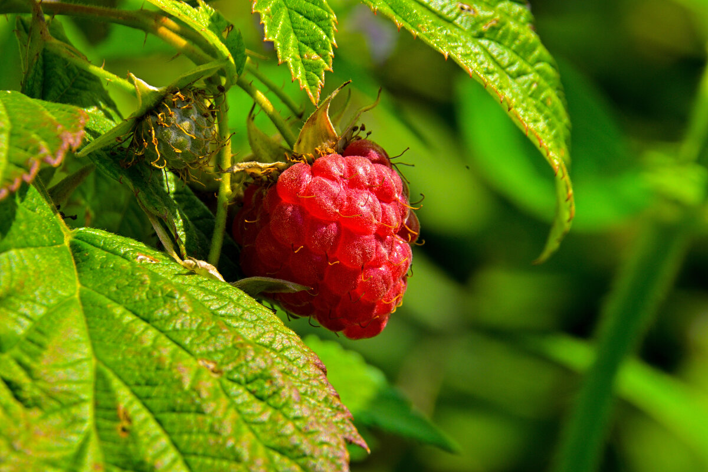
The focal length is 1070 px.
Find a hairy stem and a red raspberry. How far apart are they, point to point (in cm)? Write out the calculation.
Hairy stem: pixel (222, 184), depth: about 11.1 cm
Red raspberry: pixel (333, 238), depth: about 11.5 cm
Difference across the image: about 1.3 cm
Depth difference = 11.5 - 11.1 = 0.4 cm
Total distance = sqrt(difference across the image^2 + depth difference^2) = sqrt(1.3^2 + 0.4^2) = 1.4 cm
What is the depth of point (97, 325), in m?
0.096
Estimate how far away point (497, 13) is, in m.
0.120
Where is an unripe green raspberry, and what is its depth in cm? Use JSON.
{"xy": [178, 132], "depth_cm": 10.6}
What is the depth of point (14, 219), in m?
0.097
